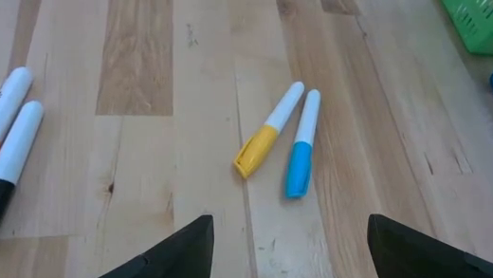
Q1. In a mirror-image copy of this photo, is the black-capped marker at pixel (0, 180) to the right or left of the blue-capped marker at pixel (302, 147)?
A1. right

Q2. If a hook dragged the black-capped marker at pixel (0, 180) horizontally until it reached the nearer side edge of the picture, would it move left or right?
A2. left

